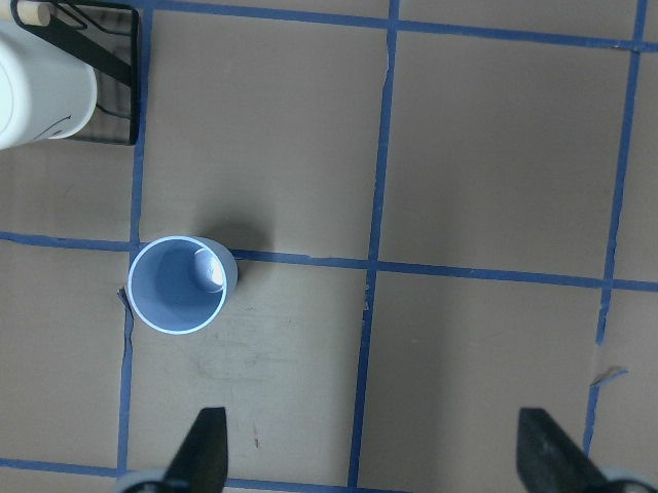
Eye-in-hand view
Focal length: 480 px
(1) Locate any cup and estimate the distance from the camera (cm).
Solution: (181, 286), 46.8 cm
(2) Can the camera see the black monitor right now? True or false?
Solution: False.
